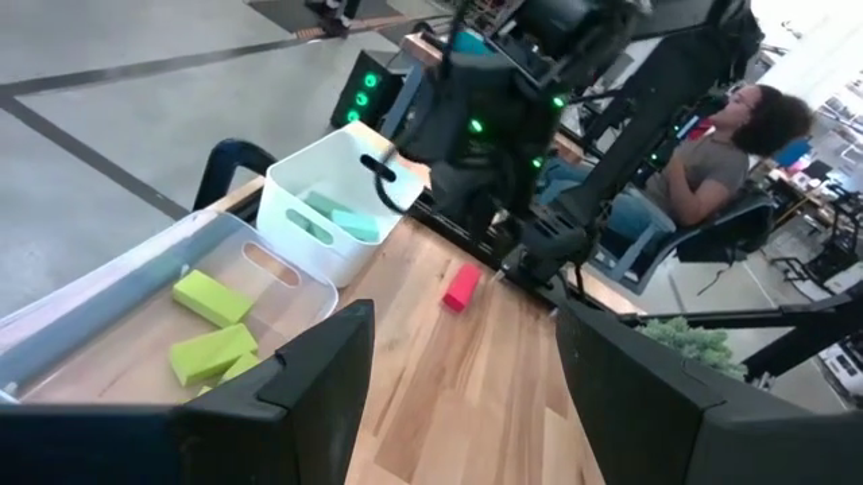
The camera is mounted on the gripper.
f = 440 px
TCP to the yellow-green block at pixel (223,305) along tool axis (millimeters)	238
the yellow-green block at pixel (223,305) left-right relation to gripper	left
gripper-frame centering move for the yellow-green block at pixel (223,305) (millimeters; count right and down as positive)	[-193, 121]
